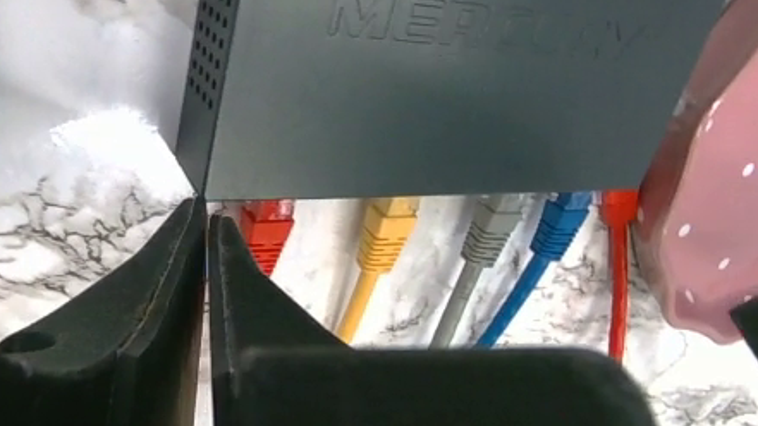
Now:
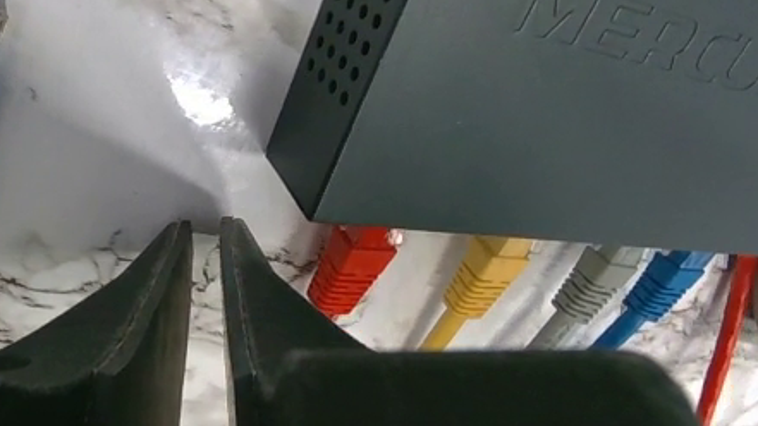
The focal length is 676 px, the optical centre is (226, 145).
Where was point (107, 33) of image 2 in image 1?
[22, 5]
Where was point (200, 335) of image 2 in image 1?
hidden
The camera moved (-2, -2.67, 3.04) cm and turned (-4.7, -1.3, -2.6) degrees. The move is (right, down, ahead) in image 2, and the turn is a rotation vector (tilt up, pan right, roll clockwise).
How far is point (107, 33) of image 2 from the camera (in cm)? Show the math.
Same point in image 1: (22, 5)
Lens distortion: small
With the camera's turn undone = (22, 5) rotated by (4.7, 1.3, 2.6) degrees = (42, -62)
Parallax in y = -62 - 33 = -95 px
Pixels from centre = -62 - 145 = -207 px
Depth = (focal length · move down - pixels from centre · move ahead) / parallax = (676 · (-2.67) - (-207) · 3.04) / (-95) = (-1804.92 - (-629.28)) / (-95) = -1175.64 / (-95) = 12.4 cm
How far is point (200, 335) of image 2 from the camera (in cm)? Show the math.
Same point in image 1: hidden, so can't triangulate
Estimated depth ≈ 17.1 cm
